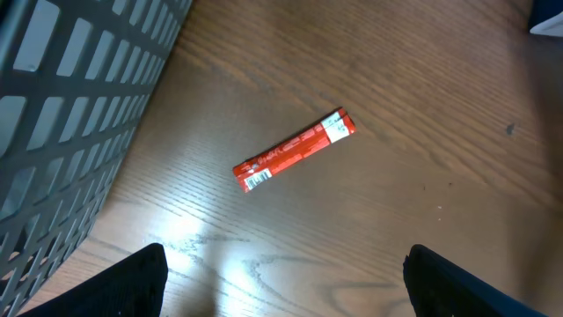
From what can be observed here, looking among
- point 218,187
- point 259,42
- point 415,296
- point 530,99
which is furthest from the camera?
point 530,99

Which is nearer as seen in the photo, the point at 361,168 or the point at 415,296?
the point at 415,296

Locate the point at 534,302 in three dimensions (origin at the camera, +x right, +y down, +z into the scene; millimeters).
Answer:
(395, 227, 446)

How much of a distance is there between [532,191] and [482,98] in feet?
0.539

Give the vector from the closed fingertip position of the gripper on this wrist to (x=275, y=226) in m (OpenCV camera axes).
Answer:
(-0.009, 0.056, 0.282)

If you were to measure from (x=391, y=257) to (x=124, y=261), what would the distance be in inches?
15.59

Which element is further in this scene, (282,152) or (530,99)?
(530,99)

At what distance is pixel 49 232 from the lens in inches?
7.60

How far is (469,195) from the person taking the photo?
1.311ft

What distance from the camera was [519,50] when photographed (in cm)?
37.1

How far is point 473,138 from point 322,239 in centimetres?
24.7

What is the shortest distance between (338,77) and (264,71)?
0.298ft

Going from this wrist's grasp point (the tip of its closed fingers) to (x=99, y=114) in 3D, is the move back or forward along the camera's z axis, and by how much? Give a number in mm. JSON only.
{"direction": "forward", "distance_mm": 87}

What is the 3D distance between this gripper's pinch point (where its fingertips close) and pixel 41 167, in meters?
0.133

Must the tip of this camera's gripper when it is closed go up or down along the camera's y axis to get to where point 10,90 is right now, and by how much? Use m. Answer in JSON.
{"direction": "up", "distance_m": 0.057}

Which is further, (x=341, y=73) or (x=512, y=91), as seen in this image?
(x=512, y=91)

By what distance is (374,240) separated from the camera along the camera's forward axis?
39.6 centimetres

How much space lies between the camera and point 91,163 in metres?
0.211

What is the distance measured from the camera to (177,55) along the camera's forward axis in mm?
326

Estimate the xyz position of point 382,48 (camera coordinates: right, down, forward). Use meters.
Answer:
(0.122, -0.135, 0.351)

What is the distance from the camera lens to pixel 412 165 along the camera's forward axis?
1.253ft

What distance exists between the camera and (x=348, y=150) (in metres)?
0.369

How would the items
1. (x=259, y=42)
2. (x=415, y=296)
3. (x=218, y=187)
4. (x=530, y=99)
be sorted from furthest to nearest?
1. (x=530, y=99)
2. (x=218, y=187)
3. (x=259, y=42)
4. (x=415, y=296)

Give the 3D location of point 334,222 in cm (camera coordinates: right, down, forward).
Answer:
(6.9, 8.6, 38.5)

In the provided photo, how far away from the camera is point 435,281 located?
77mm

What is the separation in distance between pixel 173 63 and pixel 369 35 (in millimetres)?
235

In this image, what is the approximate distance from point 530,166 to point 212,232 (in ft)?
1.483
